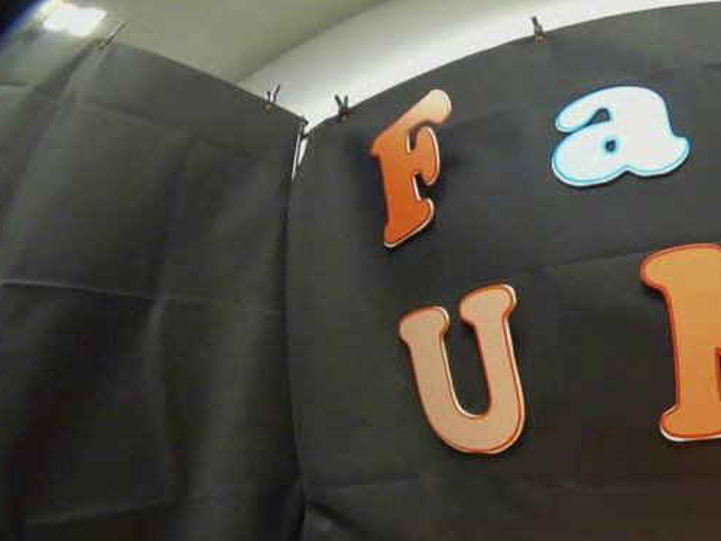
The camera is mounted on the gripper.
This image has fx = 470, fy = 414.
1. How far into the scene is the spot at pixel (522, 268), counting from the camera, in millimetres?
Depth: 773 millimetres.
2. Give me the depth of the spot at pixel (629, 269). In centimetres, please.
Roughly 65.4 centimetres from the viewpoint.
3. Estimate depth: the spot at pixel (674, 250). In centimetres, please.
Close to 60.2 centimetres.
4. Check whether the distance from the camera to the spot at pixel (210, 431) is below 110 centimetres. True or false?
True
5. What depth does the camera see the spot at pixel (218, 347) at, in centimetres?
Depth: 93.2 centimetres.
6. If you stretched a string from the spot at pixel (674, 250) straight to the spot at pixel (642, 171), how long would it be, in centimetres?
Somewhere around 18.7 centimetres.
